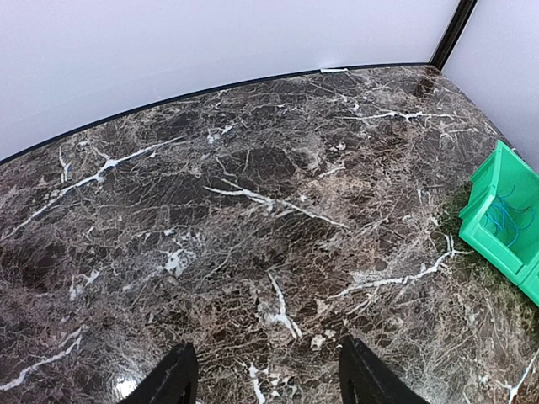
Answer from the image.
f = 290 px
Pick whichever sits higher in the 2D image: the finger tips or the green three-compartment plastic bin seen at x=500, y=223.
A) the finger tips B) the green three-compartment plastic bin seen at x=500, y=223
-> B)
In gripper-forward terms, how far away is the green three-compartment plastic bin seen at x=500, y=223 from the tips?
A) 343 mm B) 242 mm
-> B)
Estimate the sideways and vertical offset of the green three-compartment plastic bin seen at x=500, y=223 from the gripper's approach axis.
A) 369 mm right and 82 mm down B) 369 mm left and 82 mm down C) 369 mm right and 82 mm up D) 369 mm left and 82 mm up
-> A)
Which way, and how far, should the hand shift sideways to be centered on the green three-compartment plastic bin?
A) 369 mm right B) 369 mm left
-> A)
